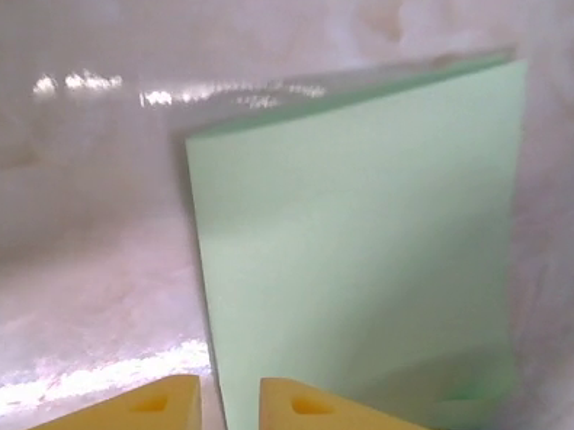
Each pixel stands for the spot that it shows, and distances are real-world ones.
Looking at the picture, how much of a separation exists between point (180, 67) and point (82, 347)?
6.2 cm

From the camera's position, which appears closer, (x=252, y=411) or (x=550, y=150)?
(x=252, y=411)

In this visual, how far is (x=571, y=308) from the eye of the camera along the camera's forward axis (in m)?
0.203

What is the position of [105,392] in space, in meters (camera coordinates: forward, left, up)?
(0.123, 0.040, -0.039)

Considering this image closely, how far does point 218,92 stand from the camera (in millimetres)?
116

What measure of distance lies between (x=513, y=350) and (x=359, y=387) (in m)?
0.061

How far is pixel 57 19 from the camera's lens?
9.7 centimetres

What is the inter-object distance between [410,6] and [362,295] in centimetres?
7.3

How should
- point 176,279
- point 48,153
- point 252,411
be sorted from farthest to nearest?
1. point 252,411
2. point 176,279
3. point 48,153

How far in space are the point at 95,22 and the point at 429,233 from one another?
102 millimetres

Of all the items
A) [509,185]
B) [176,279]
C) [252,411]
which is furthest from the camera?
[509,185]

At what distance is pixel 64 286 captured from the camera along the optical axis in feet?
0.366

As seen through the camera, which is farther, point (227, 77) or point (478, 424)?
point (478, 424)

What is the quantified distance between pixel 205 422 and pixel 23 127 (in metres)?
0.083

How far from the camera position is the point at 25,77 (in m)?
0.097

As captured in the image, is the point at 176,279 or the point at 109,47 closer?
the point at 109,47

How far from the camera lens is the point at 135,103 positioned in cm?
10.8

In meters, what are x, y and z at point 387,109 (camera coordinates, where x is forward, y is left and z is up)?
(0.140, -0.024, 0.025)

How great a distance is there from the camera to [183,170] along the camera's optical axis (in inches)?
4.63

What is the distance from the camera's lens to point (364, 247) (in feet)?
0.488

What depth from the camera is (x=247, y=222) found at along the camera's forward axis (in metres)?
0.129

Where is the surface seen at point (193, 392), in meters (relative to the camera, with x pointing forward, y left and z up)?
(0.084, 0.014, -0.026)

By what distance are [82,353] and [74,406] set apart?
1.3cm
